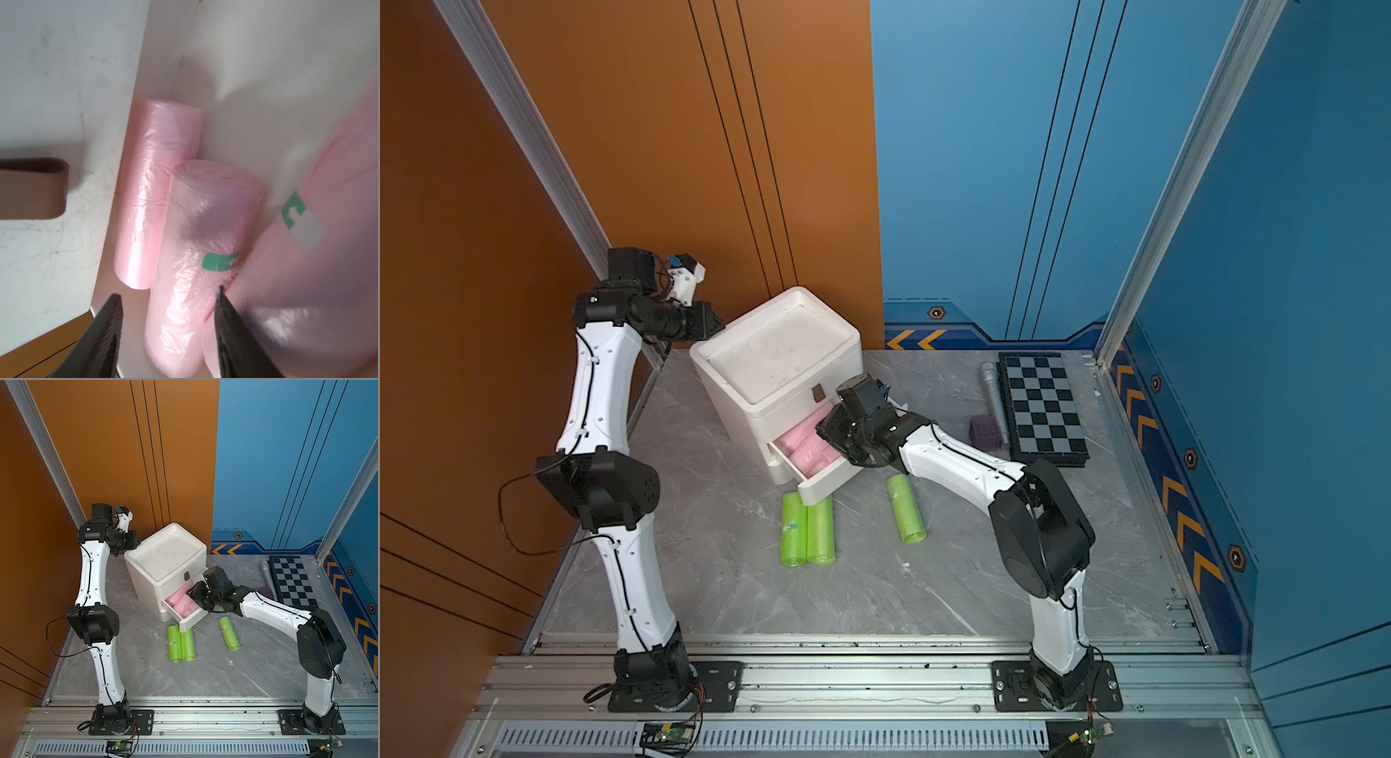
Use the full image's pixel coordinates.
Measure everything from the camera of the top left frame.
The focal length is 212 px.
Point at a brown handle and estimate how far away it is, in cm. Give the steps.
Location: (5, 188)
Endpoints: (1, 158), (1, 220)
Span in pixels = 220 − 158 = 62 px
True span ≈ 2.1 cm
Distance from the camera = focal length × true span ÷ span in pixels = 212 × 2.1 ÷ 62 = 7.2 cm
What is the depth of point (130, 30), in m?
0.079
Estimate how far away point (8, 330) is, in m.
0.123
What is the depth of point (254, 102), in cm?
11.7
